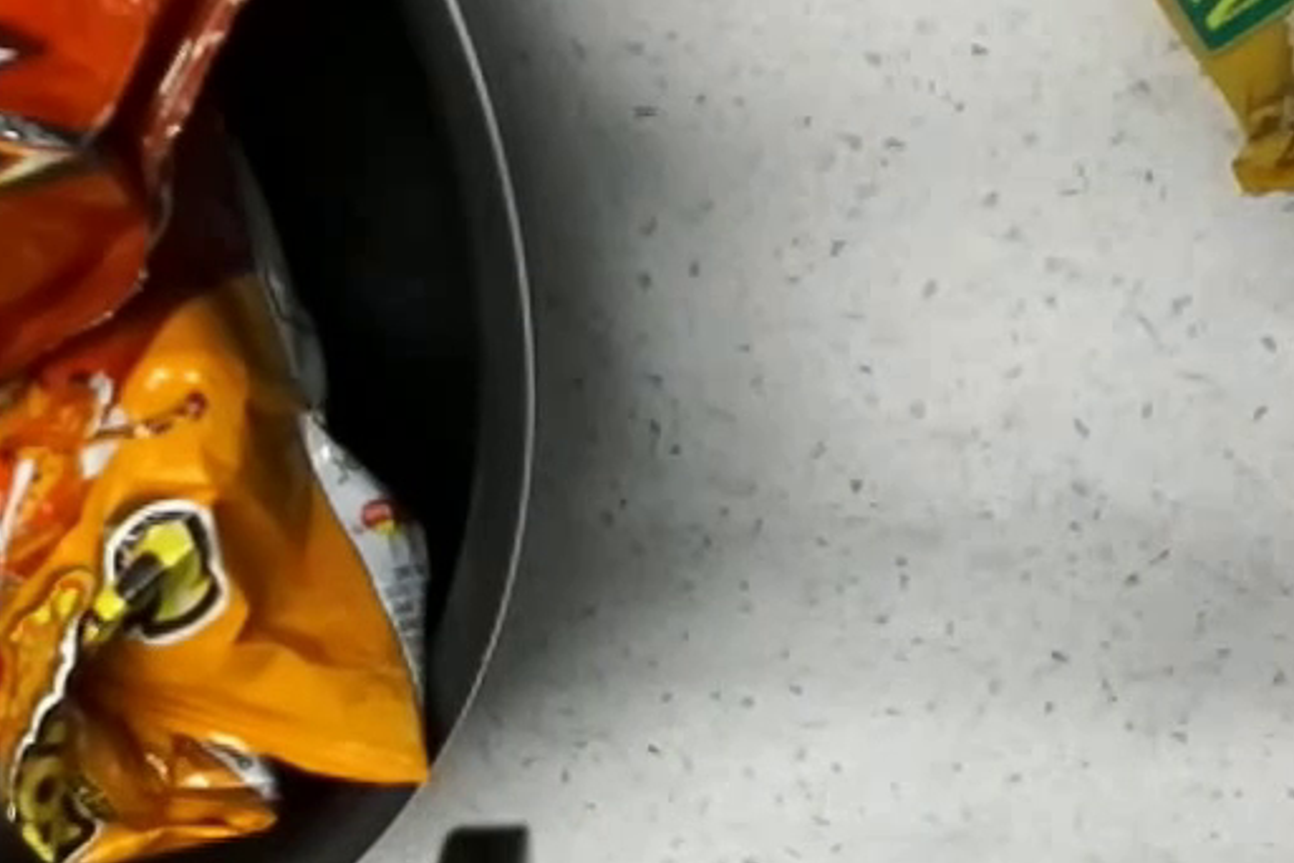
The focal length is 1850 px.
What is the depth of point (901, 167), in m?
0.292
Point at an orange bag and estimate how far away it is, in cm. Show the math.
Location: (240, 579)
Edge pixels: (51, 363), (266, 825)
Apparent span = √((266 - 51)² + (825 - 363)²) = 510 px
Real span ≈ 8.0 cm
Depth = focal length × real span / apparent span = 1850 × 8.0 / 510 = 29.0 cm
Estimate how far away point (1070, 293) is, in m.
0.298
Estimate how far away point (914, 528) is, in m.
0.323
